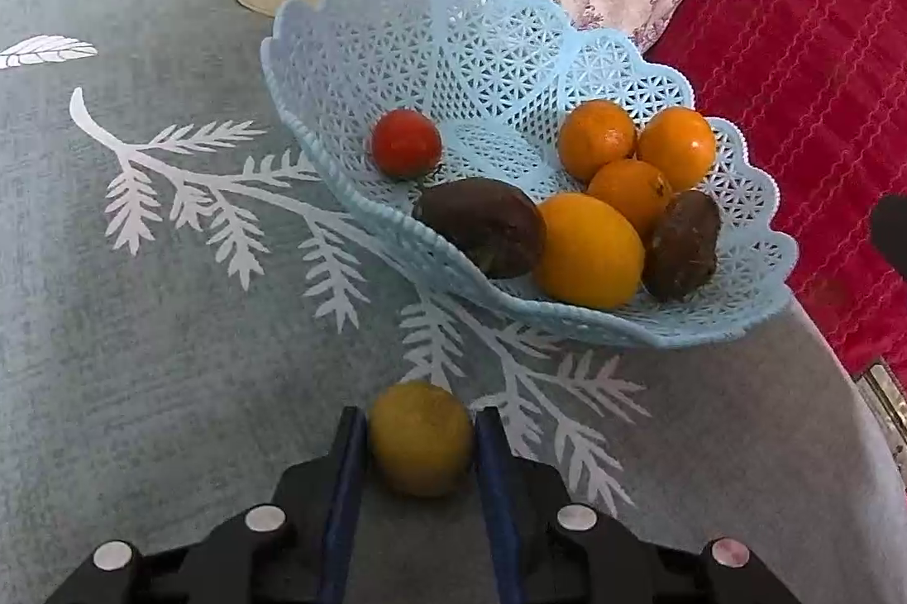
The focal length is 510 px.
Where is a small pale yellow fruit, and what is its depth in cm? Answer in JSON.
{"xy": [419, 420], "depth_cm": 11.2}
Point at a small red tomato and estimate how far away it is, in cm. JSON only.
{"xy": [405, 141], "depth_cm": 18.3}
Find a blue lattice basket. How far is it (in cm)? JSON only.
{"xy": [497, 66], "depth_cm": 24.4}
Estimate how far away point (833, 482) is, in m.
0.14
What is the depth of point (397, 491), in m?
0.12
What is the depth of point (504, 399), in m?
0.14
